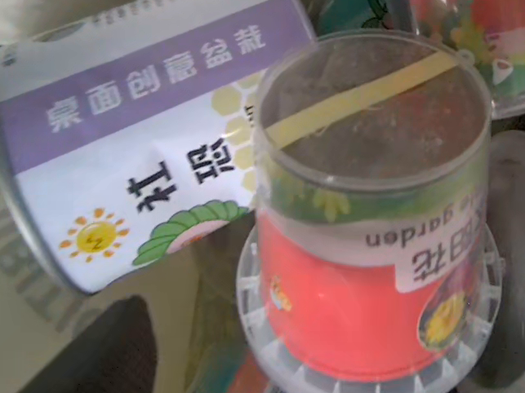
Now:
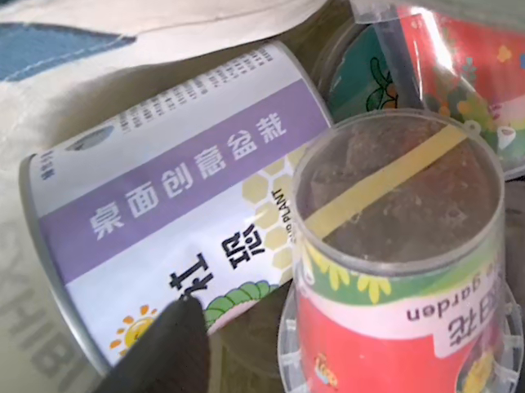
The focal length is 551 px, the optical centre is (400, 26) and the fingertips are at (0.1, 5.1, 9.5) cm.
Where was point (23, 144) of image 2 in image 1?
out of view
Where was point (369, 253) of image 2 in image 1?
[331, 168]
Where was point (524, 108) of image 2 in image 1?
out of view
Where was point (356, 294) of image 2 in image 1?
[311, 211]
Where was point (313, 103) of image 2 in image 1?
[297, 19]
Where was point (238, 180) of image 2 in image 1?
[208, 89]
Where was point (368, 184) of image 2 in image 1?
[341, 100]
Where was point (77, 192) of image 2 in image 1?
[36, 83]
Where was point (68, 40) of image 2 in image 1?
out of view
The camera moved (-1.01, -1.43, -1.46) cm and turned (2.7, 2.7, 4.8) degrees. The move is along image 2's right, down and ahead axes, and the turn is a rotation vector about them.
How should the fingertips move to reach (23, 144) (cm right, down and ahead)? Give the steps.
Same point in image 1: out of view, so can't triangulate
Estimated depth ~ 16.8 cm
Right of the camera ~ -11.6 cm
Down from the camera ~ 3.4 cm
From the fingertips = (right, down, depth) - fingertips = (-11.6, 3.4, 16.8) - (0.1, 5.1, 9.5) = (-11.7, -1.7, 7.3) cm
Between the fingers? no
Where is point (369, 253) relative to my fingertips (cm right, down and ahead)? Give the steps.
Same point in image 1: (331, 168)
Lens distortion: small
Without the rotation = (331, 168) rotated by (-2.7, -2.7, -4.8) degrees = (317, 204)
Disparity in x = 317 - 369 = -52 px
Pixels from centre = 317 - 400 = -83 px
Depth = (focal length * move right - pixels from centre * move ahead) / disparity = (551 * (-1.01) - (-83) * (-1.46)) / (-52) = (-556.51 - 121.18) / (-52) = -677.69 / (-52) = 13.0 cm
Right of the camera ~ -0.7 cm
Down from the camera ~ 5.0 cm
From the fingertips = (right, down, depth) - fingertips = (-0.7, 5.0, 13.0) - (0.1, 5.1, 9.5) = (-0.8, -0.1, 3.5) cm
Between the fingers? no
